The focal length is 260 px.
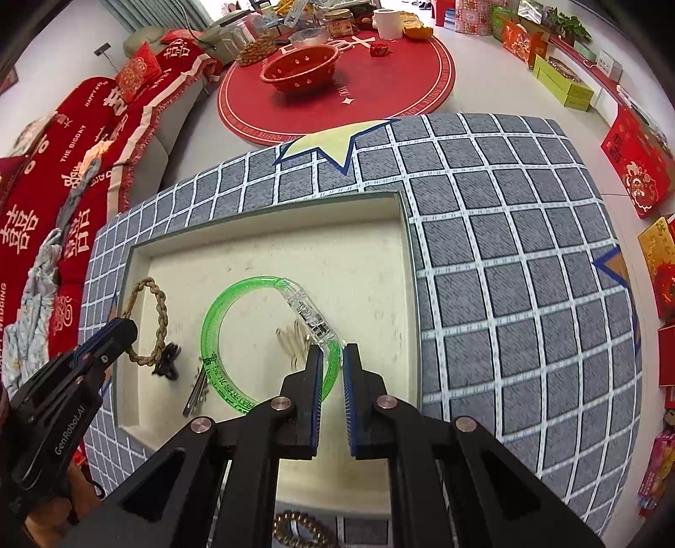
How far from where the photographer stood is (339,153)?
22.4 centimetres

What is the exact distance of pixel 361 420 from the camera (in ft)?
0.230

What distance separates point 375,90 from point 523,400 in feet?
1.780

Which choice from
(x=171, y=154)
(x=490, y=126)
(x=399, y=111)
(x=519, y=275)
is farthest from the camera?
(x=171, y=154)

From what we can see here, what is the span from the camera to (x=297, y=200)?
0.221 meters

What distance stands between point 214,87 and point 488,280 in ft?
7.597

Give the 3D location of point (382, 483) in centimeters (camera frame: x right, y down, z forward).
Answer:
(3.6, 13.6, 14.0)

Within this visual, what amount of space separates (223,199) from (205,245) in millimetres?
59

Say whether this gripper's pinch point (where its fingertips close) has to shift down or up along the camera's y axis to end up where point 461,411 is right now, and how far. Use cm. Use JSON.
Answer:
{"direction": "down", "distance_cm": 4.5}

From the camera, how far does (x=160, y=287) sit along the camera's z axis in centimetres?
23.8

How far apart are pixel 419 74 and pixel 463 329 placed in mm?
544

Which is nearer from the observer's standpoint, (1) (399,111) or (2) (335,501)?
(2) (335,501)

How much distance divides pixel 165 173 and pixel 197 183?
4.679 feet

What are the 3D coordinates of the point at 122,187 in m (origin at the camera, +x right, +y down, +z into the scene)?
(-0.847, -0.412, 0.747)

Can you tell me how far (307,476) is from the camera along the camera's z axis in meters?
0.154

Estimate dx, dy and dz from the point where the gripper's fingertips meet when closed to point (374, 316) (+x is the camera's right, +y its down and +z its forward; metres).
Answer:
(0.029, -0.017, 0.045)

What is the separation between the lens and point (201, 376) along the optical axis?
7.48 inches

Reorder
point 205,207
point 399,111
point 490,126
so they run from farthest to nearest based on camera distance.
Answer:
point 399,111, point 205,207, point 490,126

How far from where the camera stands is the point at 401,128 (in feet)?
0.690

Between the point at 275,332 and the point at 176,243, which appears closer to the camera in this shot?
the point at 275,332

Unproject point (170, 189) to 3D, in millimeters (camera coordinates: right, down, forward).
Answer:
(-218, -135, 287)

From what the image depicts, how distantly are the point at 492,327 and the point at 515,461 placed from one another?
127 mm

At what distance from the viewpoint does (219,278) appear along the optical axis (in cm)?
21.6

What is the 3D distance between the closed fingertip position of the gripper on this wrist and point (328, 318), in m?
0.055

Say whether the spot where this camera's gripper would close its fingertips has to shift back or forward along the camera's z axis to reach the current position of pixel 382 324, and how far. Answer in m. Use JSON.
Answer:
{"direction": "forward", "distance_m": 0.042}

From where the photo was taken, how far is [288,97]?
46.2cm

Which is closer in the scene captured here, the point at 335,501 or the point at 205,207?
the point at 335,501
